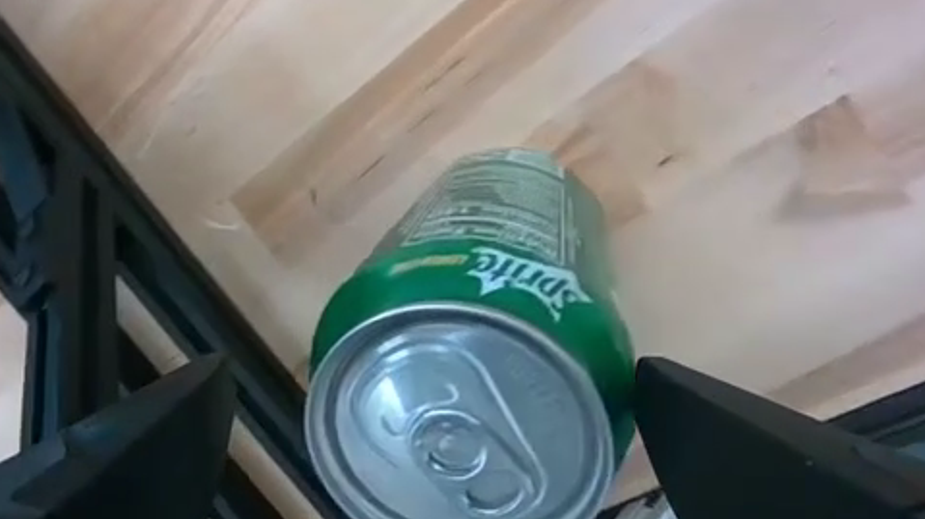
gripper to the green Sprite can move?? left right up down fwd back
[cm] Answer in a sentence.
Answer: In the tool frame, the green Sprite can is offset from the fingertips by 0.5 centimetres to the right, 0.2 centimetres down and 1.1 centimetres back.
